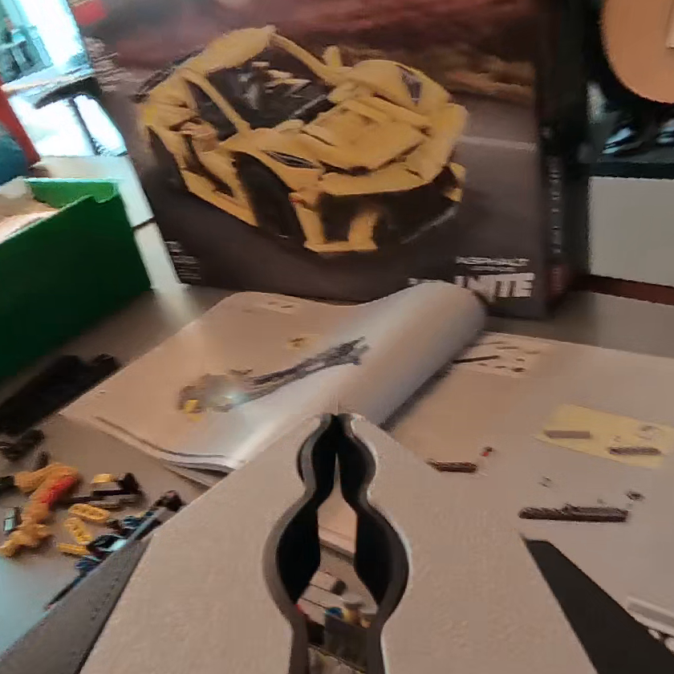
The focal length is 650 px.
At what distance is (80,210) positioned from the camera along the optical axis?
0.613m

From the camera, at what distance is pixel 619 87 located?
8.275ft

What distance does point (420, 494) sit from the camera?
0.336 feet

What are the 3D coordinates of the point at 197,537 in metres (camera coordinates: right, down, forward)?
(-0.021, 0.030, 0.092)

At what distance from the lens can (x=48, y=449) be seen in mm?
460

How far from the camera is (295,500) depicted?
3.98 inches

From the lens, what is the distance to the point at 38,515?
381 millimetres

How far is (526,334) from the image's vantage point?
421 mm

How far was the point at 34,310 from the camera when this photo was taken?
1.963 feet

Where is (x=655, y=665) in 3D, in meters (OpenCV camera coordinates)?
(0.038, 0.039, 0.069)

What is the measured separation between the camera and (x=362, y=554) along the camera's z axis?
103mm
